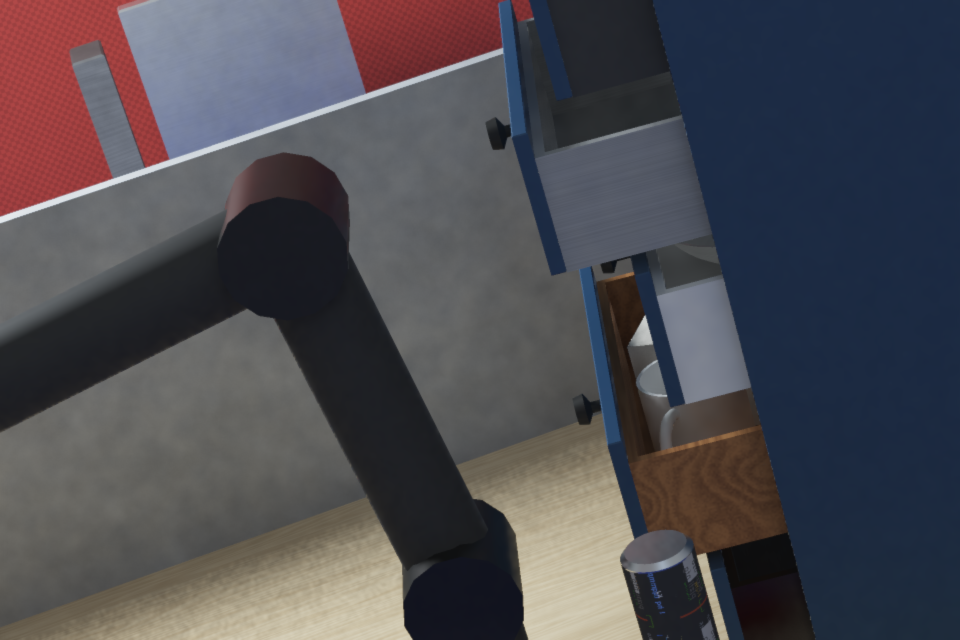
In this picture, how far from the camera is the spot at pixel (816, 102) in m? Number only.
1.59
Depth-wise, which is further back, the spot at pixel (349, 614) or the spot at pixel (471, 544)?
spot at pixel (349, 614)
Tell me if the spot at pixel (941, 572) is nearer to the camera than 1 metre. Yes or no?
no
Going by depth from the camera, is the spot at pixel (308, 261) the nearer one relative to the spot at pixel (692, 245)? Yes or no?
yes
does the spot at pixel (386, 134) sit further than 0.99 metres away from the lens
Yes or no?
yes
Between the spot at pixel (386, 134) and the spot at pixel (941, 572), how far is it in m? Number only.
0.76
